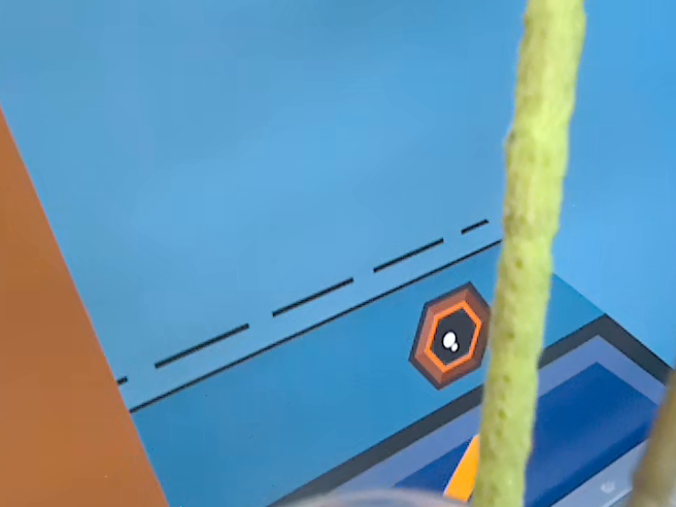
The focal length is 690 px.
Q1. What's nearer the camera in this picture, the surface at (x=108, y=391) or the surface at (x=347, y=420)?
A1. surface at (x=108, y=391)

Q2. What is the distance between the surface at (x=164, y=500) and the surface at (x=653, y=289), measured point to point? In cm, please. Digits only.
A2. 27.3

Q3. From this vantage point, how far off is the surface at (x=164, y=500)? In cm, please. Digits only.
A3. 26.3

